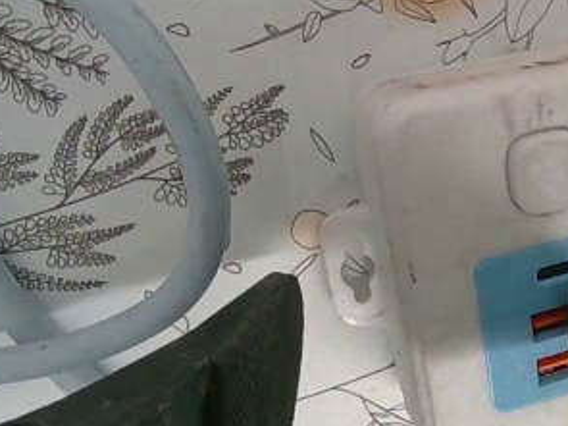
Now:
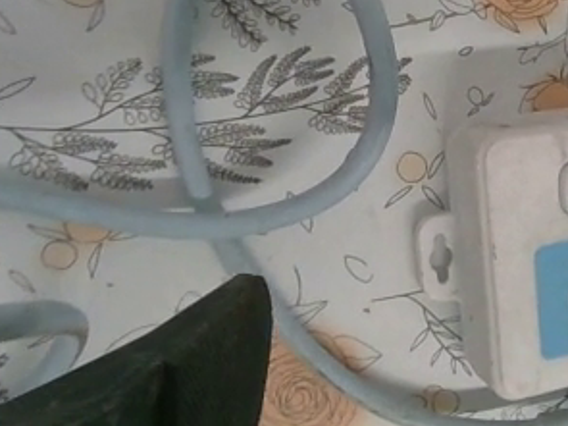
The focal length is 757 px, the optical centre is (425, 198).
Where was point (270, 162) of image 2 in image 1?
[112, 257]
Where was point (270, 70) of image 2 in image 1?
[82, 137]
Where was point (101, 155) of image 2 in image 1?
out of view
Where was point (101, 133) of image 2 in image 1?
out of view
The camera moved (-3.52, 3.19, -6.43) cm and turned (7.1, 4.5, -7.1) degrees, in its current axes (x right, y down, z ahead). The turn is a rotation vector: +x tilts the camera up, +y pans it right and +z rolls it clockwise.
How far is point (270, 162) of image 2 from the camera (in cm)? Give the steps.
In image 1: (112, 257)
Lens distortion: small
With the camera's turn undone = (112, 257) rotated by (-7.1, -4.5, 7.1) degrees = (23, 311)
Disparity in x = 23 − 270 = -247 px
Pixels from centre = 23 − 425 = -402 px
Depth = (focal length × move right − pixels from centre × move ahead) / disparity = (757 × (-3.52) − (-402) × (-6.43)) / (-247) = (-2664.64 − 2584.86) / (-247) = -5249.5 / (-247) = 21.3 cm
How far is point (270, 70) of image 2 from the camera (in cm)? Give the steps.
In image 1: (82, 137)
Lens distortion: small
With the camera's turn undone = (82, 137) rotated by (-7.1, -4.5, 7.1) degrees = (15, 183)
Disparity in x = 15 − 270 = -255 px
Pixels from centre = 15 − 425 = -410 px
Depth = (focal length × move right − pixels from centre × move ahead) / disparity = (757 × (-3.52) − (-410) × (-6.43)) / (-255) = (-2664.64 − 2636.3) / (-255) = -5300.94 / (-255) = 20.8 cm
